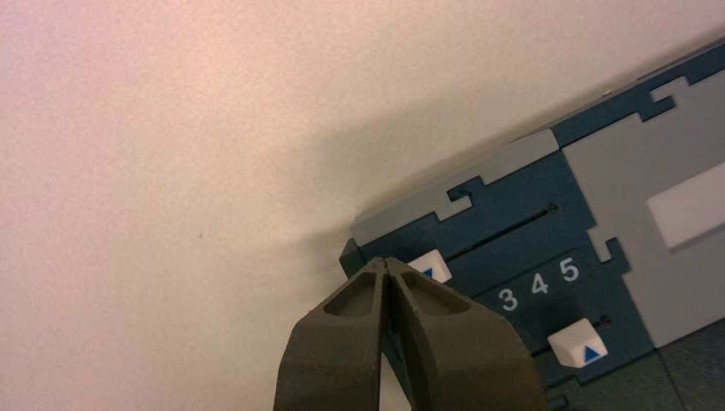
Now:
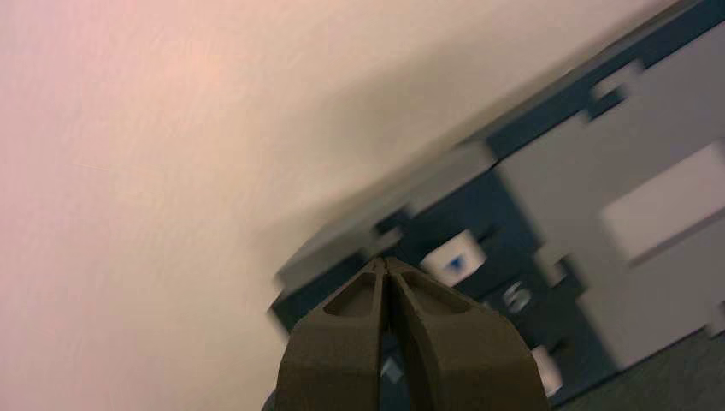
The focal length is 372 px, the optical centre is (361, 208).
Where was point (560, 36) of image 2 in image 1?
[601, 63]
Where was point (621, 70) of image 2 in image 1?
[672, 81]
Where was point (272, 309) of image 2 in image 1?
[339, 259]
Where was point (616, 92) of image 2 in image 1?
[670, 98]
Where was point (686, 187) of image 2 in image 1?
[723, 188]
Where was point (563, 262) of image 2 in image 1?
[614, 241]
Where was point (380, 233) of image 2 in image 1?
[450, 200]
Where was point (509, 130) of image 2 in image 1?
[574, 121]
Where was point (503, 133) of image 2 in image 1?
[568, 123]
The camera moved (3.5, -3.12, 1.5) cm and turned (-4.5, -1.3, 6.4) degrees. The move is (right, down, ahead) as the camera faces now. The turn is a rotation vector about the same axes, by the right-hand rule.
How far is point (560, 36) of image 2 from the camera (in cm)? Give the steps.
Match in image 1: (601, 63)
Lens distortion: small
Corrected for the turn = (601, 63) rotated by (4.5, 1.3, -6.4) degrees = (602, -2)
Shift in x = 602 - 560 = 42 px
Pixels from centre = 602 - 361 = 241 px
Depth = (focal length * move right - pixels from centre * move ahead) / shift = (372 * 3.5 - 241 * 1.5) / 42 = (1302 - 361.5) / 42 = 940.5 / 42 = 22.4 cm
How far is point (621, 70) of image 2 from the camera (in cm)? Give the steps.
Match in image 1: (672, 81)
Lens distortion: small
Corrected for the turn = (672, 81) rotated by (4.5, 1.3, -6.4) degrees = (679, 8)
Shift in y = 8 - 70 = -62 px
Pixels from centre = 8 - 208 = -200 px
Depth = (focal length * move down - pixels from centre * move ahead) / shift = (372 * (-3.12) - (-200) * 1.5) / (-62) = (-1160.64 - (-300)) / (-62) = -860.64 / (-62) = 13.9 cm
